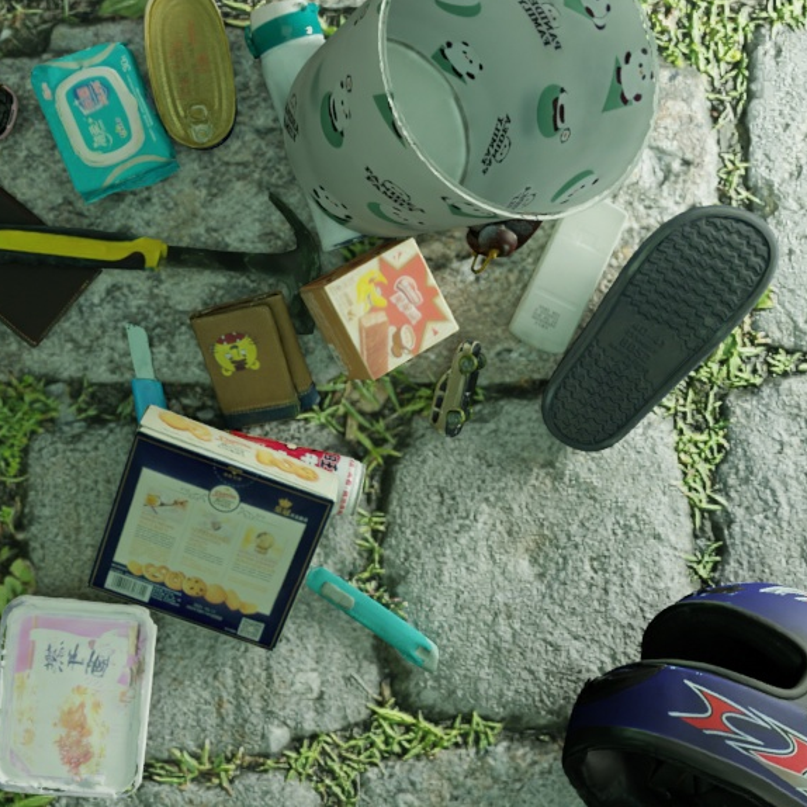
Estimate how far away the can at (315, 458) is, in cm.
116.4
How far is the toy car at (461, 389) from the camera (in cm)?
117.5
